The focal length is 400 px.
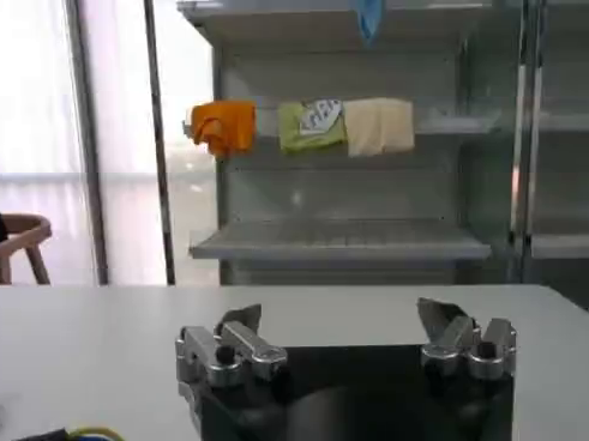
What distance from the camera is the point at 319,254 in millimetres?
1178

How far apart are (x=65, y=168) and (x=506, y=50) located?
1.917 metres

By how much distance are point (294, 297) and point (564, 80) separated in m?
1.207

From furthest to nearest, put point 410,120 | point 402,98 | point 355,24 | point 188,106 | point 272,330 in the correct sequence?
point 188,106, point 402,98, point 355,24, point 410,120, point 272,330

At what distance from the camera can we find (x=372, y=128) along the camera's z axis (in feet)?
3.654

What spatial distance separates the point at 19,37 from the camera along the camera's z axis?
1.915 meters

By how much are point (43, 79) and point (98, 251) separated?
32.19 inches

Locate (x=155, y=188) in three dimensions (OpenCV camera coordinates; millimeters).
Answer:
(-636, -145, 1901)

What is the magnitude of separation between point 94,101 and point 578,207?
209.0 centimetres

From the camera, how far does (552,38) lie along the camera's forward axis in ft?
3.888

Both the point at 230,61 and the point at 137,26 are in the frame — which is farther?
the point at 137,26

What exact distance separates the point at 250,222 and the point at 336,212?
33.8 cm

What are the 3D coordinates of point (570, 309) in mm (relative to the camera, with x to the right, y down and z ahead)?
(379, 123, 506)

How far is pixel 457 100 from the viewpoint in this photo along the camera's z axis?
1.432 meters

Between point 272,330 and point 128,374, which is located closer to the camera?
point 128,374

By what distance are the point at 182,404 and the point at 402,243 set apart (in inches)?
36.47

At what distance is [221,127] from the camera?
45.89 inches

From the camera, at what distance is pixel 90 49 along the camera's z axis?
73.41 inches

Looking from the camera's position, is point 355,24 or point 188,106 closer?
point 355,24

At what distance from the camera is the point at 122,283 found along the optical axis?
6.576 ft

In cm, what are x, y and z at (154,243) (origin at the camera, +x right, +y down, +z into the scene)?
(-65.7, 11.1, 194.2)

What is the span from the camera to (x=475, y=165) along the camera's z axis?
1313 mm

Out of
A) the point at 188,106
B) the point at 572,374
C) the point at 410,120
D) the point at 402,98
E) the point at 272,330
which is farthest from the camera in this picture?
the point at 188,106
